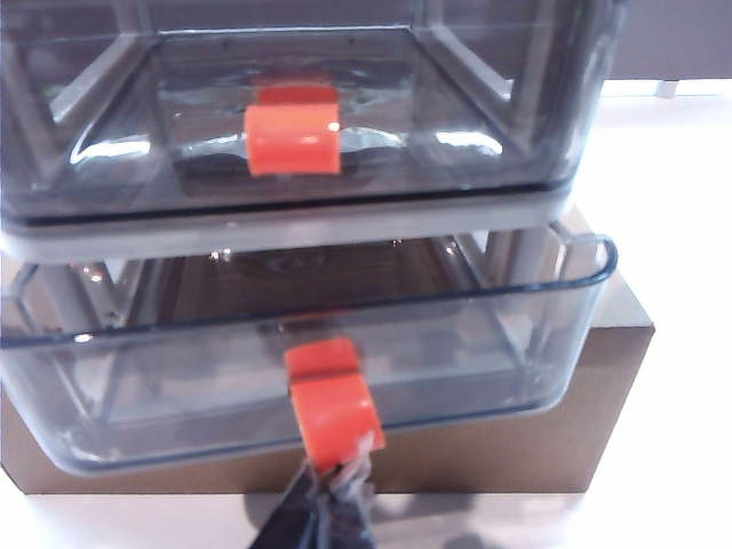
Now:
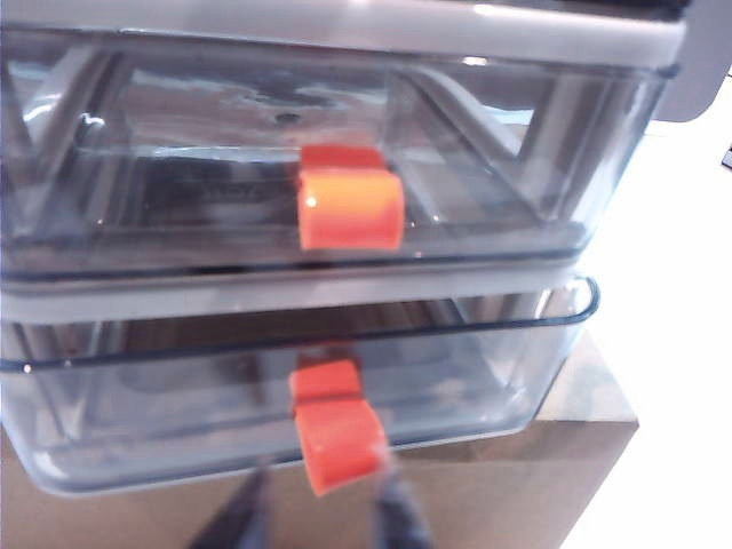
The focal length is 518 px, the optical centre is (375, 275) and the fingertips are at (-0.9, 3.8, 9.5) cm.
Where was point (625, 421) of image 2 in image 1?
[642, 326]
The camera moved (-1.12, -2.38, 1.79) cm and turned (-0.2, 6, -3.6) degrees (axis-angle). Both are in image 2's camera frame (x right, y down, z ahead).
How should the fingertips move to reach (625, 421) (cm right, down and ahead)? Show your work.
Same point in image 1: (642, 326)
Lens distortion: small
Corrected for the turn = (642, 326) rotated by (0.2, -6, 3.6) degrees = (573, 336)
Shift in y = 336 - 421 = -85 px
Pixels from centre = 336 - 275 = 61 px
Depth = (focal length × move down - pixels from centre × move ahead) / shift = (518 × (-2.38) - 61 × 1.79) / (-85) = (-1232.84 - 109.19) / (-85) = -1342.03 / (-85) = 15.8 cm
Right of the camera = (x - centre x) × depth / focal length = (625 - 375) × 15.8 / 518 = 7.6 cm
Down from the camera = (y - centre y) × depth / focal length = (421 - 275) × 15.8 / 518 = 4.5 cm
Offset = (right, down, depth) - fingertips = (7.6, 4.5, 15.8) - (-0.9, 3.8, 9.5) = (8.5, 0.7, 6.3) cm
Is that point where the fingertips would close? no
